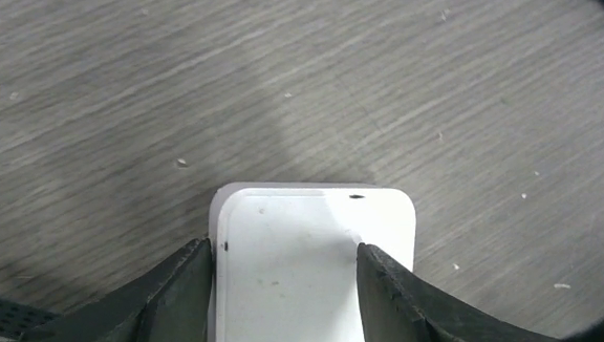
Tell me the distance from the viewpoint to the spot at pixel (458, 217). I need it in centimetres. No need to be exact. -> 19 cm
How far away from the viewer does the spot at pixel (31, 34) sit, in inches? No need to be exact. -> 5 in
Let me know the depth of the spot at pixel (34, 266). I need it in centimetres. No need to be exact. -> 14 cm
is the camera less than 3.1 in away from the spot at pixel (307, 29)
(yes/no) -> no
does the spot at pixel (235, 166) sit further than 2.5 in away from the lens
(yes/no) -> yes
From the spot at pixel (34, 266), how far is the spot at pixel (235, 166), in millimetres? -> 73 mm
